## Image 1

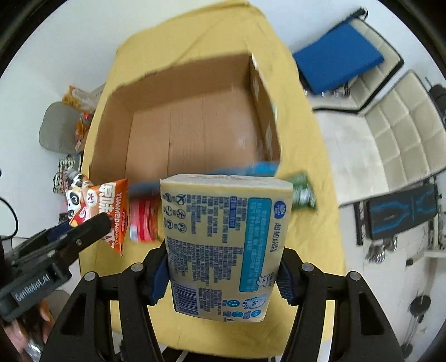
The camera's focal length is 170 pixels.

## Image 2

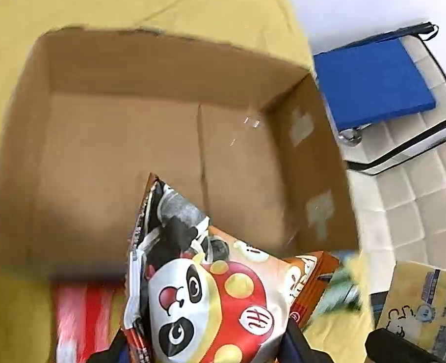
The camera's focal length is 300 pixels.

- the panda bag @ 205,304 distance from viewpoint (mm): 93
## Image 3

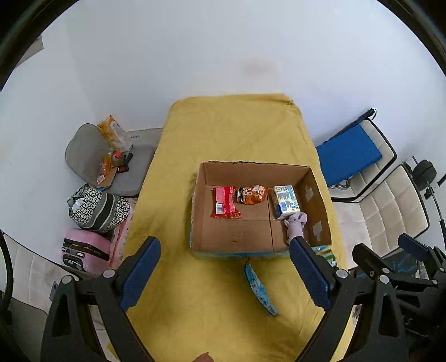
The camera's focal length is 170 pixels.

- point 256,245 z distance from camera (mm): 446
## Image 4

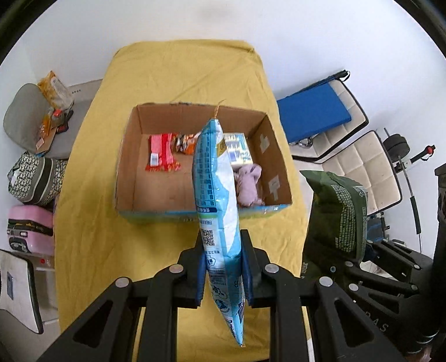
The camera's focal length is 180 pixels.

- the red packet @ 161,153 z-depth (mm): 432
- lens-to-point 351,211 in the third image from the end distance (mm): 286
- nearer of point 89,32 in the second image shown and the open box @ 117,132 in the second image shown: point 89,32 in the second image shown
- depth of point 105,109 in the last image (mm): 474
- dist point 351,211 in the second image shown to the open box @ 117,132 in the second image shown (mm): 272
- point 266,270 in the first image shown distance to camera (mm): 80
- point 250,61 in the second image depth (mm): 339
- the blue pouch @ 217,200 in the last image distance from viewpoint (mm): 85
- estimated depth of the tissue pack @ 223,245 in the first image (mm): 78
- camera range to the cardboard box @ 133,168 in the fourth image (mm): 385
